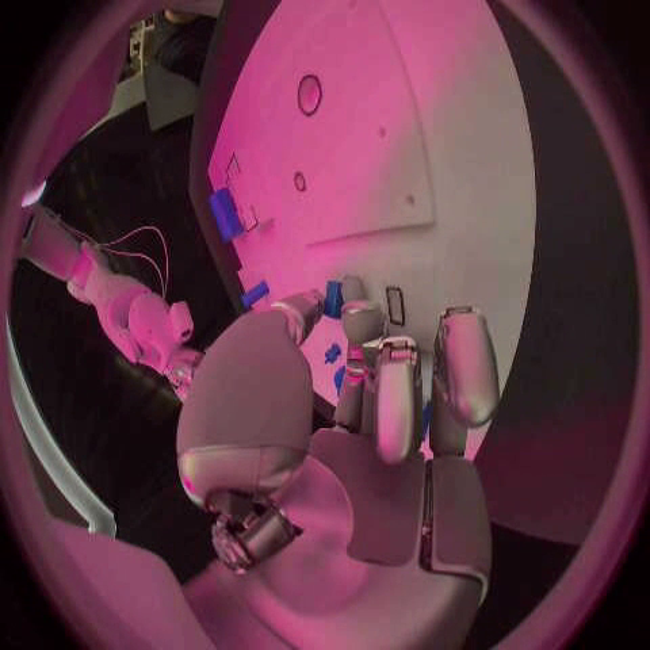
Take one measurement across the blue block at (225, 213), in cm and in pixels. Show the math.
Real size: about 5.7 cm
Edge pixels: (217, 191), (234, 236)
Apparent size = sqrt((234 - 217)^2 + (236 - 191)^2) = 48 px
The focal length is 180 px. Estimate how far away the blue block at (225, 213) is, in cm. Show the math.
Depth = focal length * real size / apparent size = 180 * 5.7 / 48 = 21.4 cm
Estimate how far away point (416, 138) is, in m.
0.062
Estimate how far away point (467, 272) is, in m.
0.078
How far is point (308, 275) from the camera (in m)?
0.176
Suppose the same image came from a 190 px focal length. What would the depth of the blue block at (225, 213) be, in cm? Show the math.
Depth = focal length * real size / apparent size = 190 * 5.7 / 48 = 22.6 cm
